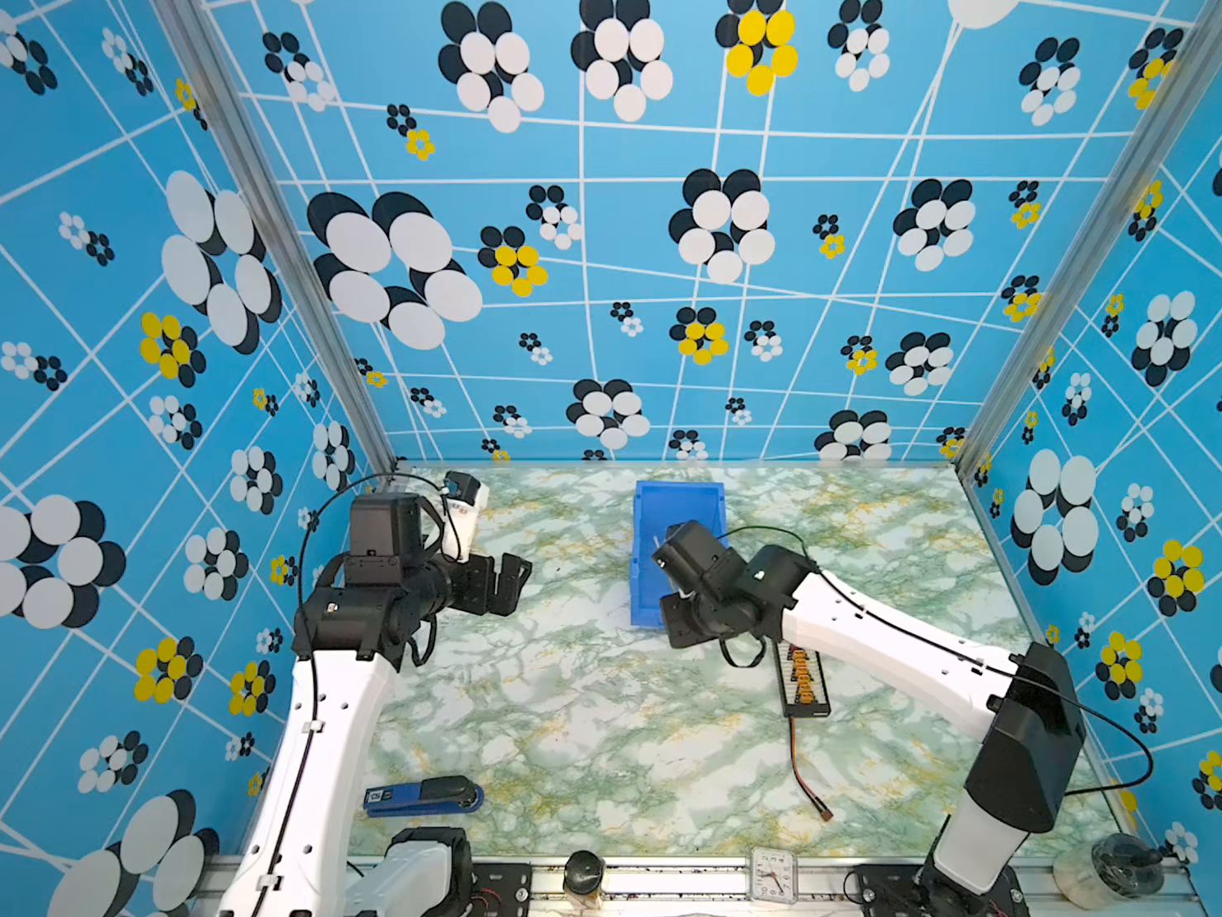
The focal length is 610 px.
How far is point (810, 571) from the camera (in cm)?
56.2
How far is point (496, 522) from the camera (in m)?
1.132
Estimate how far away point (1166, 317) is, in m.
0.792
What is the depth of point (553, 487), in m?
1.193
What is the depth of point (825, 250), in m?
0.932
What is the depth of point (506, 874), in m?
0.762
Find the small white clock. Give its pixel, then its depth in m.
(774, 872), 0.755 m
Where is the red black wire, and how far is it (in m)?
(819, 806), 0.816 m
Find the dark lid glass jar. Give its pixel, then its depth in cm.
(584, 871), 67.8 cm
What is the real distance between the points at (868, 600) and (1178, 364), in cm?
61.5
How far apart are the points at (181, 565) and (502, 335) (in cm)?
58.3
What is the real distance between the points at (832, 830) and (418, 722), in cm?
60.0
